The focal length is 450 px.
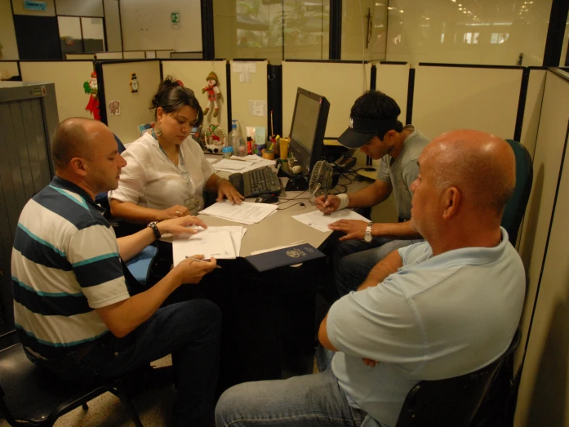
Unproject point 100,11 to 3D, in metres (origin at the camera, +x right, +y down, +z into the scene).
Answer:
(-3.16, -3.48, 7.71)

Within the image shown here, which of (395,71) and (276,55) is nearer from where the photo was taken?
(395,71)

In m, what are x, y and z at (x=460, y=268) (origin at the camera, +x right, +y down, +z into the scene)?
(0.36, 0.11, 0.93)

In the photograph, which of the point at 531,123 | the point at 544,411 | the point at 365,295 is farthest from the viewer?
the point at 531,123

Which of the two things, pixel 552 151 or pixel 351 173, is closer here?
pixel 552 151

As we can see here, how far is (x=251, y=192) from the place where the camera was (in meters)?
2.35

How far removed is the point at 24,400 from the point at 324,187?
151 cm

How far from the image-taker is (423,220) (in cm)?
104

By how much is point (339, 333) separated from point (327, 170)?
4.29 ft

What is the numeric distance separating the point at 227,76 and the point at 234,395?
8.25 ft

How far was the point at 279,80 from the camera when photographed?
3.14 m

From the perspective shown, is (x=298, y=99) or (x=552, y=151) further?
(x=298, y=99)

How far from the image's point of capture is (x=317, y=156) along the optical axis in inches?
92.2

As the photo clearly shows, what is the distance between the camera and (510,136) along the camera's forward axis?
249cm

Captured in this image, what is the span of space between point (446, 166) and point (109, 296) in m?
0.96

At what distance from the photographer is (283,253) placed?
5.37 feet

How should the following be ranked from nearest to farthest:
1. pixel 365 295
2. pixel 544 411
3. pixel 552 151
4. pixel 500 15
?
pixel 365 295 → pixel 544 411 → pixel 552 151 → pixel 500 15

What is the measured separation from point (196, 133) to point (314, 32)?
7.71 ft

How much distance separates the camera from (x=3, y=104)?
1.80 meters

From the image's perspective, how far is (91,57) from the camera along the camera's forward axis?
5.94 metres

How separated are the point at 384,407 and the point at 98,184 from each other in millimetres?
1059

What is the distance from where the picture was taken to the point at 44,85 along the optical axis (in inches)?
77.8

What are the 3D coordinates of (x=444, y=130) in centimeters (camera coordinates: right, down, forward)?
(95, -50, 268)
